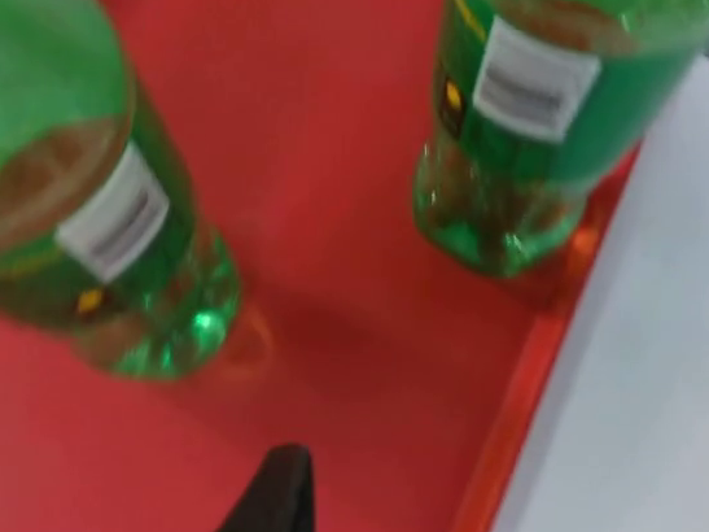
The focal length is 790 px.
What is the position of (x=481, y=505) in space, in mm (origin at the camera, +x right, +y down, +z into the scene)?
(43, 82, 271)

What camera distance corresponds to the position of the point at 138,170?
15.8 centimetres

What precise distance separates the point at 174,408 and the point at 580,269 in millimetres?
159

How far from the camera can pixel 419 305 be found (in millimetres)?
300

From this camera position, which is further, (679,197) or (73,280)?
(679,197)

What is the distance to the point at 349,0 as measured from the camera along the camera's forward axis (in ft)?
1.12

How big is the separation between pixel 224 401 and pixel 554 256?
0.444 ft

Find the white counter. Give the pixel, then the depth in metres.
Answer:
(674,375), 0.293 metres

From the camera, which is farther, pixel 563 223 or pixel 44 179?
pixel 563 223

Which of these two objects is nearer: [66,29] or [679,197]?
[66,29]

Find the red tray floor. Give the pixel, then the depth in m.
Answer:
[363,375], 0.292 m

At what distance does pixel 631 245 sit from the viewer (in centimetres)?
30.8

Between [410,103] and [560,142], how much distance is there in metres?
0.14

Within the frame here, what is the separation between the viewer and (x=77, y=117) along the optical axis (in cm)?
14.0

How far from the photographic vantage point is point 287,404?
0.947 ft

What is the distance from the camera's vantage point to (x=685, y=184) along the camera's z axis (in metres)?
0.32

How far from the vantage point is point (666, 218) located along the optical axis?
1.021 feet

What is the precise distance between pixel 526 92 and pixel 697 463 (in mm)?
172

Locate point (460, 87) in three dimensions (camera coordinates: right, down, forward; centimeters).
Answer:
(2.6, -4.4, 19.5)
